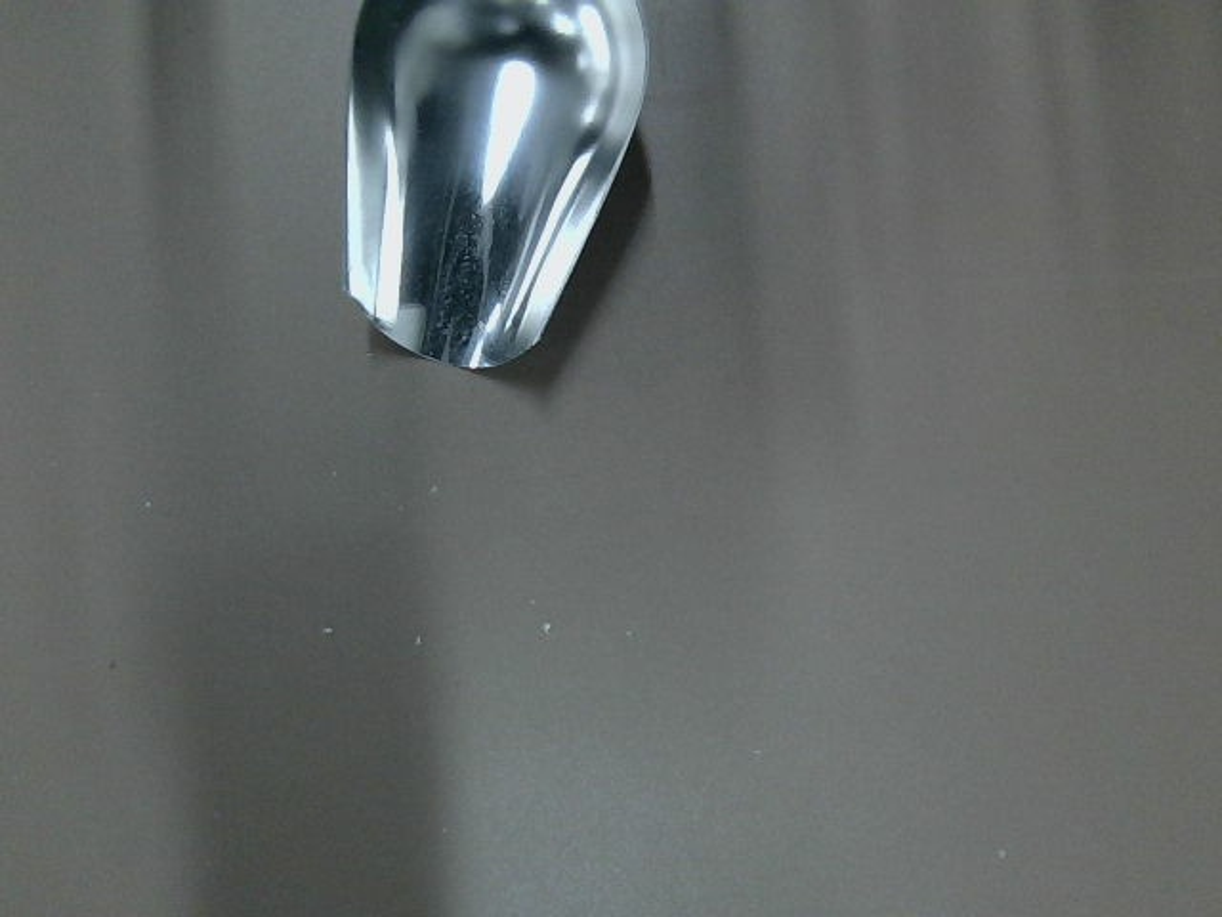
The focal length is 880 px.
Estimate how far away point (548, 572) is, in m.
0.324
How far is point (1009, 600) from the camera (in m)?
0.331
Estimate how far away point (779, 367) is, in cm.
33.0
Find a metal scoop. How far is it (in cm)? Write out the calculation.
Location: (493, 109)
Edges: (348, 181), (609, 185)
Size in pixels = √((609 - 348)² + (185 - 181)²) = 261 px
Physical size ≈ 8.9 cm
Depth = focal length × physical size / size in pixels = 880 × 8.9 / 261 = 30.0 cm
